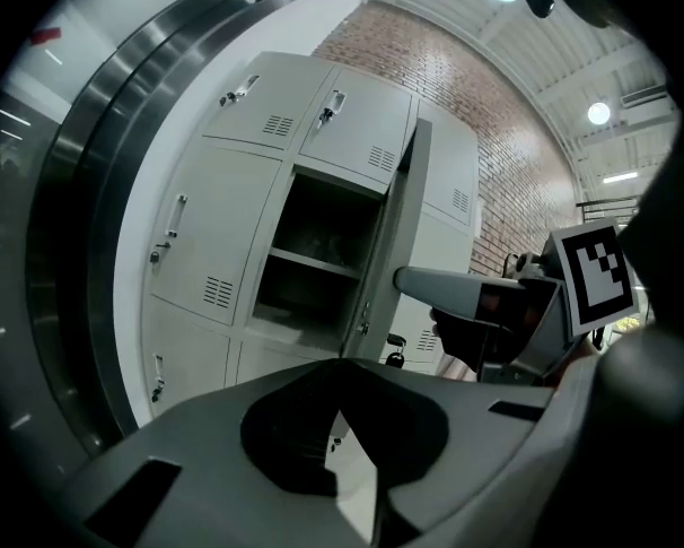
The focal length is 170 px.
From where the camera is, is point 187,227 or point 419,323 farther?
point 419,323

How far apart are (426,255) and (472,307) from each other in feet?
1.231

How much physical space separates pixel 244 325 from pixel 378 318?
349 millimetres

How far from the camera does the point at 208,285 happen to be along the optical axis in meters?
0.338

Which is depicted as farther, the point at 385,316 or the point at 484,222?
the point at 484,222

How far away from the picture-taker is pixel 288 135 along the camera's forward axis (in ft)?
1.147

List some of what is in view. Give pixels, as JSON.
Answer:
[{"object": "open door", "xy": [394, 246]}]

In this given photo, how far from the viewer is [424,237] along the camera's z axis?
43.4cm

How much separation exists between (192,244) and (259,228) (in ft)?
0.572

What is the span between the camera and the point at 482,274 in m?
1.025

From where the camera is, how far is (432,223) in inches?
17.22

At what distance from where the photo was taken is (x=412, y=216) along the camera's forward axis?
15.8cm

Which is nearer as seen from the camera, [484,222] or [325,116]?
[325,116]

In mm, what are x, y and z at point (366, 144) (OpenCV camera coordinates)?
(66, -349, 388)

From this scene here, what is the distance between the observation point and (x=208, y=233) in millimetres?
331

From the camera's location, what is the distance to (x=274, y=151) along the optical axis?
347 mm

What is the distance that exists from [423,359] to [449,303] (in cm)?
46.4

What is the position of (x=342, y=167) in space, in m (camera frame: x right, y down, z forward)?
(0.002, -0.264, 0.381)
